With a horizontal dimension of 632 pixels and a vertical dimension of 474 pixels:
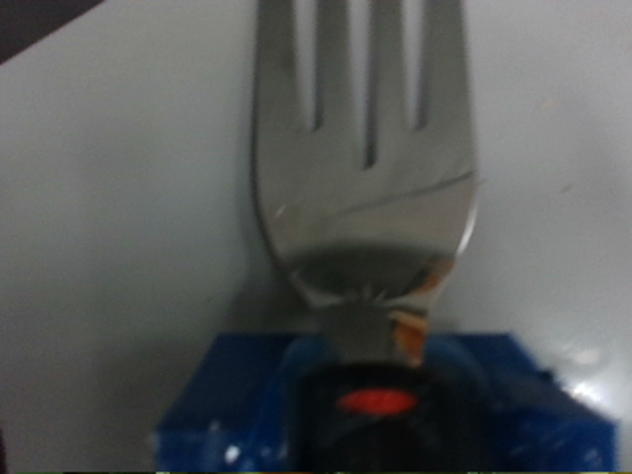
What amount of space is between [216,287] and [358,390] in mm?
45

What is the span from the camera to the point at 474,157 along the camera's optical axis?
4.62 inches

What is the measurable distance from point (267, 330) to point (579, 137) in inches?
2.84

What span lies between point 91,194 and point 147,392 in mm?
39

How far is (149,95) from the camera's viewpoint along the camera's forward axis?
12.2 cm

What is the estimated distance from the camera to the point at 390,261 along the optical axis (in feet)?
0.359

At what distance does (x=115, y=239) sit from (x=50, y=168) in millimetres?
20

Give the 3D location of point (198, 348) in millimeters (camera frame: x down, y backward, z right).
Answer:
(21, -112, -24)

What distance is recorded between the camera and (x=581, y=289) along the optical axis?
115mm

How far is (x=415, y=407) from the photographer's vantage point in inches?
2.98

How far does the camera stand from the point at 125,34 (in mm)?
125

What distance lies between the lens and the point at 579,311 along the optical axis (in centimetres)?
11.4

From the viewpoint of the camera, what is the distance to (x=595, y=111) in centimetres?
12.2

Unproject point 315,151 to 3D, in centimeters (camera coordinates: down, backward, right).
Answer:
(-1.6, -11.5, -0.2)

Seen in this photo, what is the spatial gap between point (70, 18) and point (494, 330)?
0.349 feet

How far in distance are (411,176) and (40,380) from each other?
78 millimetres

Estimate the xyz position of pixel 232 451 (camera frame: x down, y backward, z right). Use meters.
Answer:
(0.023, -0.065, -0.010)

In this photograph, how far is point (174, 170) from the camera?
119mm
